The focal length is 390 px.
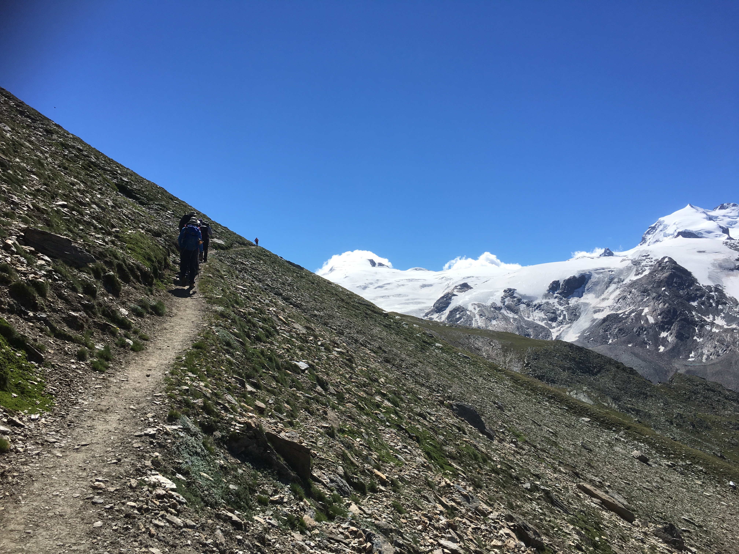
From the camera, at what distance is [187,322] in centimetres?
2069

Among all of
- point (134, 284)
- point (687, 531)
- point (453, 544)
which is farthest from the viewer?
point (687, 531)

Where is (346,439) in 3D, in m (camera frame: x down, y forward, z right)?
(7.35, 17.47, -1.06)

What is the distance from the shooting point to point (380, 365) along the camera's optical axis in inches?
1447

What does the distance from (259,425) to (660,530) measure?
3580 centimetres

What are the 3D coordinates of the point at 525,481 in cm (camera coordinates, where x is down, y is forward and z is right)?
(1392, 2625, 1060)

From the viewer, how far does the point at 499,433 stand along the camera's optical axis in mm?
35844

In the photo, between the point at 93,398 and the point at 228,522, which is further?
the point at 93,398

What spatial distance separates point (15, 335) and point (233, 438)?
7.11m

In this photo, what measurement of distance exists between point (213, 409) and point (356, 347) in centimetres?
2605

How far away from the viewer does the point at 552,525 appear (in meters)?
22.1

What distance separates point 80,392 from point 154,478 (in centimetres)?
454

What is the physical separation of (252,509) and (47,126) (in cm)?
5417

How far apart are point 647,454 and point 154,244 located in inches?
2827

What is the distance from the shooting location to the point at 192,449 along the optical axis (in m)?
10.9

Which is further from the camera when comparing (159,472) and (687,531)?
(687,531)

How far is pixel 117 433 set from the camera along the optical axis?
10445 millimetres

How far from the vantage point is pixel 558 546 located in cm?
1994

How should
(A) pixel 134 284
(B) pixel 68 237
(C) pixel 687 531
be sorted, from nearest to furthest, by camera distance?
(B) pixel 68 237
(A) pixel 134 284
(C) pixel 687 531

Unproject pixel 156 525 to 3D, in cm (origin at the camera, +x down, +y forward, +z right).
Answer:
(533, 828, -456)

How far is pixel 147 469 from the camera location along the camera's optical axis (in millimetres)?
9461

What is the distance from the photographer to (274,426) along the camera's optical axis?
574 inches

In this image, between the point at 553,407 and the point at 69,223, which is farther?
the point at 553,407
